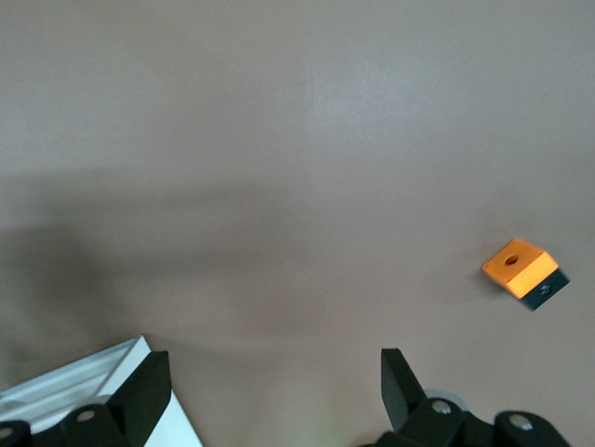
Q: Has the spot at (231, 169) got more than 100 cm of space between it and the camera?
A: no
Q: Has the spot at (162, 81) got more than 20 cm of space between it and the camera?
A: yes
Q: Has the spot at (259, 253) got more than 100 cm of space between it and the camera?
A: no
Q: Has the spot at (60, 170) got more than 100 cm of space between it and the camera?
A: no
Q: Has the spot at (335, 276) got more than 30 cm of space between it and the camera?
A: yes
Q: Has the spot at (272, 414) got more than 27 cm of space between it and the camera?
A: yes
